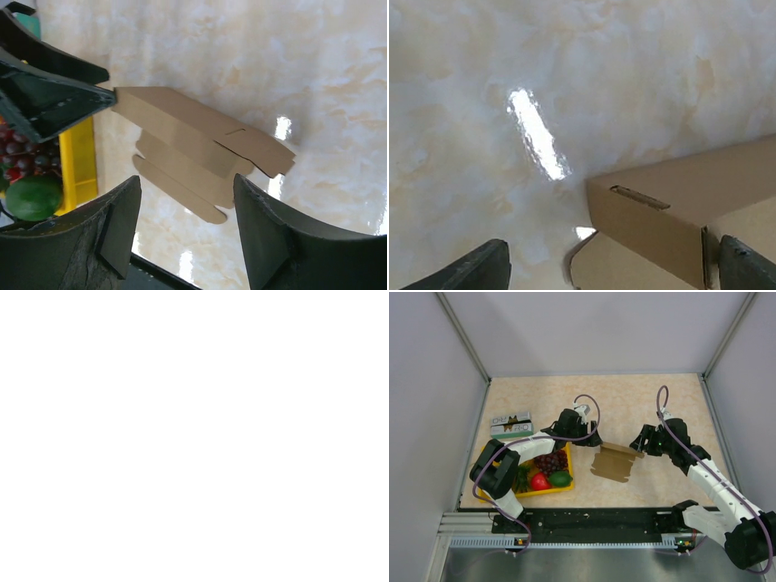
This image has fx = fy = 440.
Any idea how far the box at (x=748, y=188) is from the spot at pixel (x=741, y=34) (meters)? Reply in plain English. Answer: The distance separating the box at (x=748, y=188) and the spot at pixel (x=741, y=34) is roughly 0.123 meters.
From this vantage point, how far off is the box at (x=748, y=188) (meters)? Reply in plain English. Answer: From the lens, the box at (x=748, y=188) is about 0.173 meters away.
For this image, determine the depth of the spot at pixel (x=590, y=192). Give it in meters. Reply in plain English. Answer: The distance from the camera to the spot at pixel (x=590, y=192) is 0.212 meters.
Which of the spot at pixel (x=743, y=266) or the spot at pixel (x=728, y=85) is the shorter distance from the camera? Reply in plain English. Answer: Of the spot at pixel (x=743, y=266) and the spot at pixel (x=728, y=85), the lower depth value goes to the spot at pixel (x=743, y=266).
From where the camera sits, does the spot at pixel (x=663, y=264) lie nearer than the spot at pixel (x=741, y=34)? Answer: Yep.
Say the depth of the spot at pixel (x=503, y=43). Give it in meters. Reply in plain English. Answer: Along the camera's viewing axis, the spot at pixel (x=503, y=43) is 0.197 meters out.
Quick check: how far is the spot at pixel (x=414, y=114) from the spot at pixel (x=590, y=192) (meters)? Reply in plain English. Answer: As the crow flies, the spot at pixel (x=414, y=114) to the spot at pixel (x=590, y=192) is 0.085 meters.
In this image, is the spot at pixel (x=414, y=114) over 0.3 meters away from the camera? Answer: Nope.
